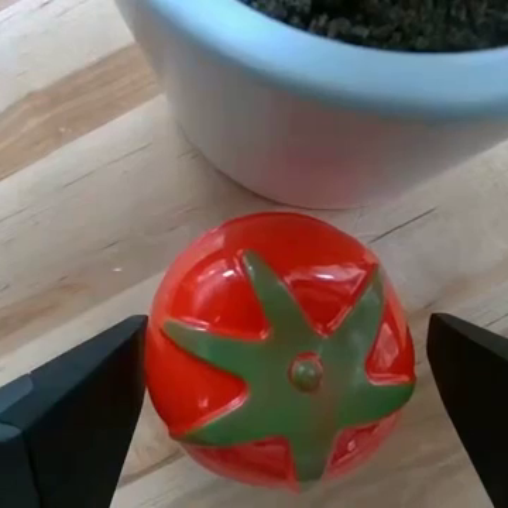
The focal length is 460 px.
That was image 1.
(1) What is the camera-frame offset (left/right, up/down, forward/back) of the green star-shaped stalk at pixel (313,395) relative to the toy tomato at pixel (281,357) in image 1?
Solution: right by 0.5 cm, down by 0.6 cm, forward by 0.0 cm
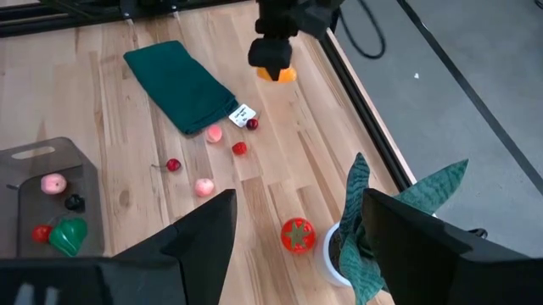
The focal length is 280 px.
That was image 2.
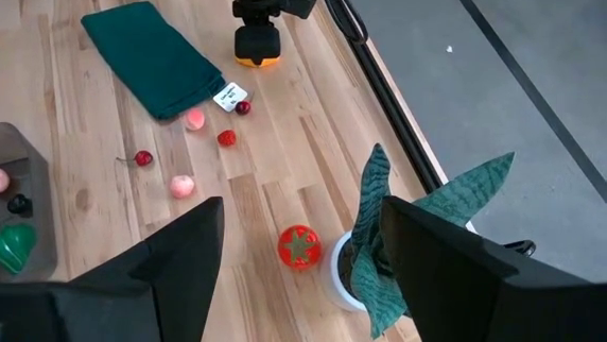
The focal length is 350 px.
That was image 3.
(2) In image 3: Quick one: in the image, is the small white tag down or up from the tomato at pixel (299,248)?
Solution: up
